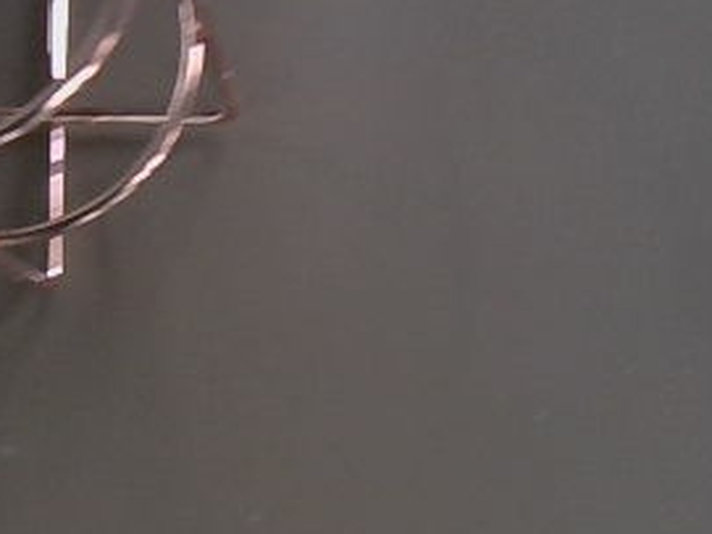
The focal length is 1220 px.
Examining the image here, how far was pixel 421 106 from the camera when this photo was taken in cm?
30.9

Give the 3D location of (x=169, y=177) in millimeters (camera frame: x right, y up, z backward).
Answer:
(-47, 22, -306)

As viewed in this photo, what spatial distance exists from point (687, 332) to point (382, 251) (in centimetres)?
7.7

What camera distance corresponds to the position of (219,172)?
0.306 meters

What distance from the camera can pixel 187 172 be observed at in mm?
306

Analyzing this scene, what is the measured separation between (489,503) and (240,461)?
61mm

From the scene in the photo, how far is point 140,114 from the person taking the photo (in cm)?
30.9

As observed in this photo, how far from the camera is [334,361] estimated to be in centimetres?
29.9

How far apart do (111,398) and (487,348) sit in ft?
0.305

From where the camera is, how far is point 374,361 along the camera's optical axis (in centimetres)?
29.9

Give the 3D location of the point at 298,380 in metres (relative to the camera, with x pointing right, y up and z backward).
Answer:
(-0.014, -0.028, -0.298)

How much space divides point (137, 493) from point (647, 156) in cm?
15.1

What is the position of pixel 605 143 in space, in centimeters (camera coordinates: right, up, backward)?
(6.2, 3.1, -30.8)

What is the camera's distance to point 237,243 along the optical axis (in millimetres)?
303

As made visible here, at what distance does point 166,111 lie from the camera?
0.309 metres

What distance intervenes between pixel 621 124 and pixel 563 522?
3.92 inches

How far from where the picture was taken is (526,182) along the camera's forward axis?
0.307 m

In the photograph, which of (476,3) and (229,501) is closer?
(229,501)
